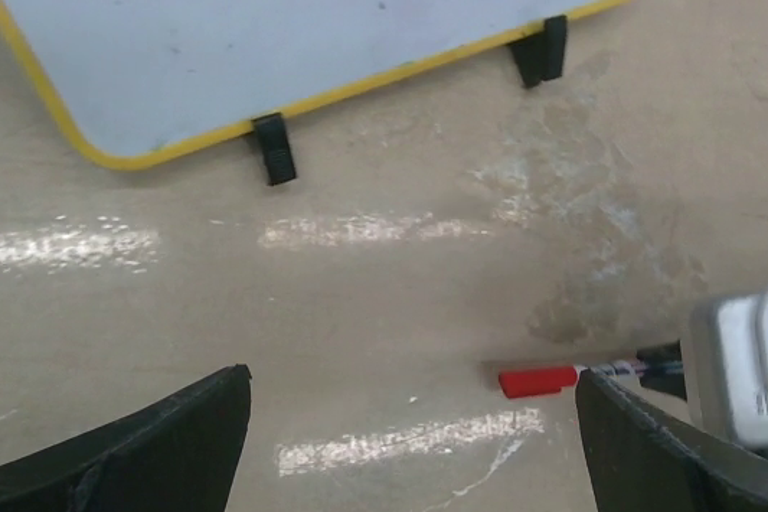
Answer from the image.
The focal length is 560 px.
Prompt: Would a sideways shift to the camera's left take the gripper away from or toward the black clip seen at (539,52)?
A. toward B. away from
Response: B

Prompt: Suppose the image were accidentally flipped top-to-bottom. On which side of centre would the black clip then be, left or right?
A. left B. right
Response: B

